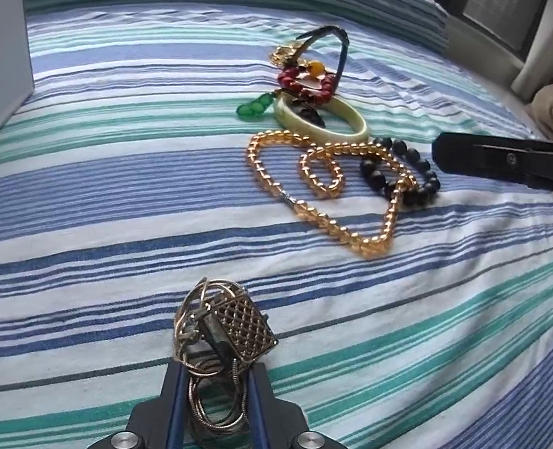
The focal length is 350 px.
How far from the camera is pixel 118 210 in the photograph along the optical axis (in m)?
0.17

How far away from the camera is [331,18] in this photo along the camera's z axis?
0.59 metres

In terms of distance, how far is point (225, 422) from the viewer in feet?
0.36

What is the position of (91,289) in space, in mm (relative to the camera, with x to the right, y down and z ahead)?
(-78, 26, 133)

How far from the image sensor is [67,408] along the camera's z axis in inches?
3.86

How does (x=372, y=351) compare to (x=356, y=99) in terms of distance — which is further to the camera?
(x=356, y=99)

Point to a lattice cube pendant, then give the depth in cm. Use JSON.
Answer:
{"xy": [243, 329], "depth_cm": 12.0}

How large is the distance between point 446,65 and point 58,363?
85.7 cm

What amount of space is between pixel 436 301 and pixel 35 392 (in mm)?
204

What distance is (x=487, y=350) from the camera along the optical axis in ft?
0.57

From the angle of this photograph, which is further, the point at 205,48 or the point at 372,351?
the point at 205,48

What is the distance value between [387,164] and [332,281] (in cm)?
13.3

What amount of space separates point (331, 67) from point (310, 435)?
39.9 cm

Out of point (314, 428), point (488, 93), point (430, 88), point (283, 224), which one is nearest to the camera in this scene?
point (314, 428)

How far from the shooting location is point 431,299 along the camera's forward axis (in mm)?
186

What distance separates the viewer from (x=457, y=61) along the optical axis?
801mm

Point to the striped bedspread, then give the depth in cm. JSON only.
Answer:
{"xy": [46, 260], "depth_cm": 13.5}

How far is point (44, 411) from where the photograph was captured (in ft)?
0.31

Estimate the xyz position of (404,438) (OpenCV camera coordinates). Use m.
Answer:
(0.061, 0.089, 0.127)
